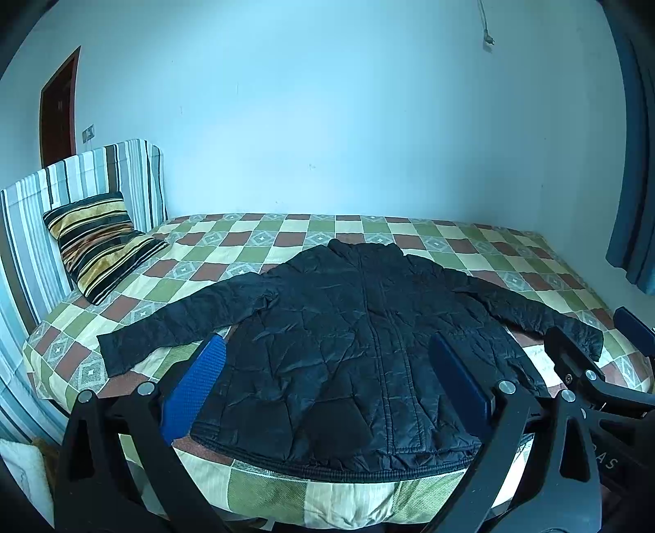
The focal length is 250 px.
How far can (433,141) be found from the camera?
2.873ft

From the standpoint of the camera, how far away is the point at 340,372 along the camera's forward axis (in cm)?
35.7

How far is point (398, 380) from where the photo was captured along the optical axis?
348 millimetres

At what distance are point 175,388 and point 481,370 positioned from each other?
108 mm

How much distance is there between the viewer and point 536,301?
50.2 centimetres

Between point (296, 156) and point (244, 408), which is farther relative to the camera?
point (296, 156)

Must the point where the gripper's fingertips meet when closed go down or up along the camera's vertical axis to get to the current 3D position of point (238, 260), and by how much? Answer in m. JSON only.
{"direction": "up", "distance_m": 0.049}

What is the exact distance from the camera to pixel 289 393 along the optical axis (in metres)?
0.313

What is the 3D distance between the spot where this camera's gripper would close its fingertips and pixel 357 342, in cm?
30.9

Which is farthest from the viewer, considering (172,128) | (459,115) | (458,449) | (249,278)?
(172,128)

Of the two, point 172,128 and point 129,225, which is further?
point 172,128

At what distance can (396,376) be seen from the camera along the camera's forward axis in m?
0.355

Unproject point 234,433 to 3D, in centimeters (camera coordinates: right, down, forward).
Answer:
(-11.8, 20.9, 24.6)

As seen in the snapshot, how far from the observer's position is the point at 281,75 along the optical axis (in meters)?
0.806

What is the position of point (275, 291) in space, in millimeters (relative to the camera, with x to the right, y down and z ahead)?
(-116, 56, 534)

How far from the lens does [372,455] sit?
0.231 metres

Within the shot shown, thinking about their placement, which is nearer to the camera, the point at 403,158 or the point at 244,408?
the point at 244,408

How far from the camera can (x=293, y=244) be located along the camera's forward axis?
2.639ft

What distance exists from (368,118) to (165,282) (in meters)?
0.921

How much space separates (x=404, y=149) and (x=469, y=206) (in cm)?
38.6

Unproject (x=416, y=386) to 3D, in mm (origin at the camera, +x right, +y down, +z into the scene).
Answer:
(132, 183, 334)

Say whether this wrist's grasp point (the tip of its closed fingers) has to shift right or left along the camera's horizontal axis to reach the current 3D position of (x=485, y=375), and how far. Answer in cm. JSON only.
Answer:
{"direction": "right", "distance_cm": 5.6}

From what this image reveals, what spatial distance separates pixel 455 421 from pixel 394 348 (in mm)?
170

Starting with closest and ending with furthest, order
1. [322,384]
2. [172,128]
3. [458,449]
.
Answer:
[458,449] < [322,384] < [172,128]

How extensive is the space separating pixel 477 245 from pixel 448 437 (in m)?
0.734

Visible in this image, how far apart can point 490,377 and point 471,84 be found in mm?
1169

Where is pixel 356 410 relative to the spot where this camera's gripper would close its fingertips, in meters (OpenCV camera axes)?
(0.036, 0.157, 0.164)
